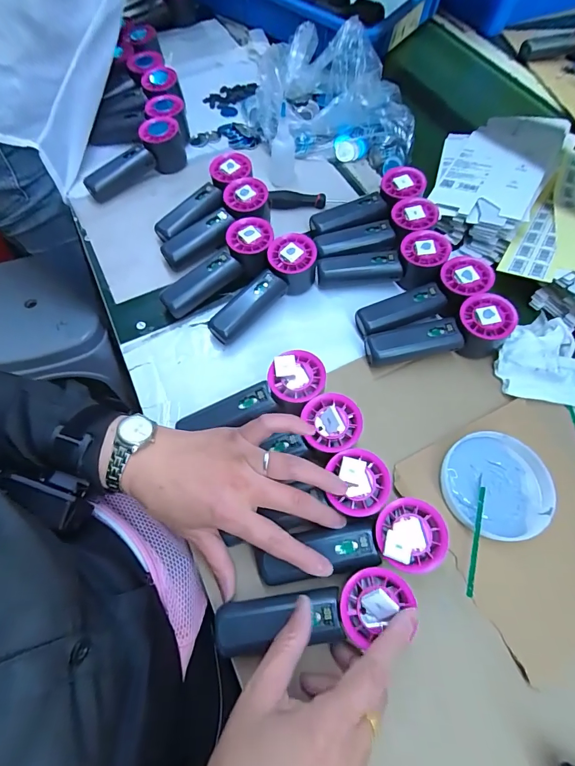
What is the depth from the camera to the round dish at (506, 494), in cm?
37.3
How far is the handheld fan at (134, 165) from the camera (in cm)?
56.0
